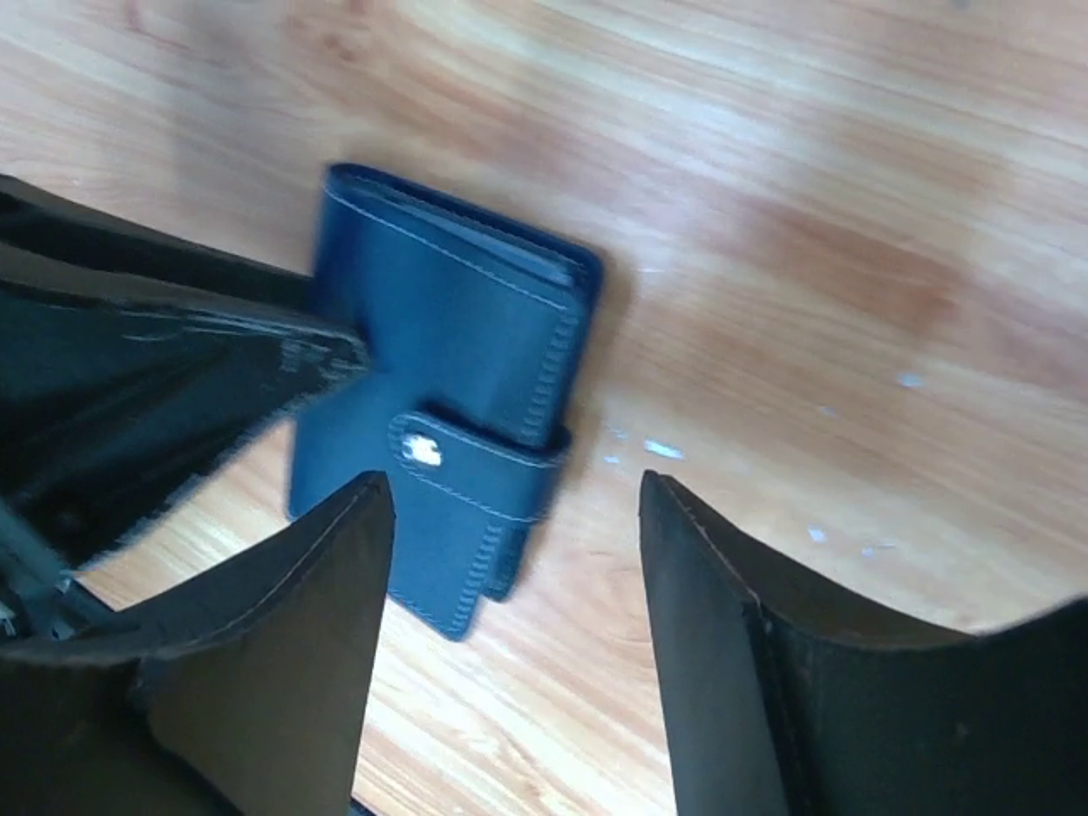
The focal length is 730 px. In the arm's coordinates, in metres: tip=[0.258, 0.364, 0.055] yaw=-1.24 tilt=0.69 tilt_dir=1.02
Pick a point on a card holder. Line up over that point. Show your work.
Card holder: at (464, 293)
Going straight down, the gripper lands at: (543, 445)
Gap right in the image ≈ -0.019 m
Gap up in the image ≈ 0.034 m
Image right, in the arm's axes = (cos(yaw), sin(yaw)) = (cos(-1.24), sin(-1.24)) = (0.325, -0.946)
Image up, in the arm's axes = (-sin(yaw), cos(yaw)) = (0.946, 0.325)
Move = gap right × image right + gap up × image up = -0.019 × (0.325, -0.946) + 0.034 × (0.946, 0.325) = (0.026, 0.029) m
New position = tip + move = (0.258, 0.364) + (0.026, 0.029) = (0.284, 0.393) m
Length of the move = √(0.026² + 0.029²) = 0.039 m
Lined up to begin with (within 0.02 m)? 0.039 ≥ 0.02, so no
